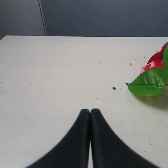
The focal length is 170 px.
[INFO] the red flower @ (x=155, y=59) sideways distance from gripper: Right by 0.149 metres
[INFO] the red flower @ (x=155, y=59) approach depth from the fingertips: 0.275 metres
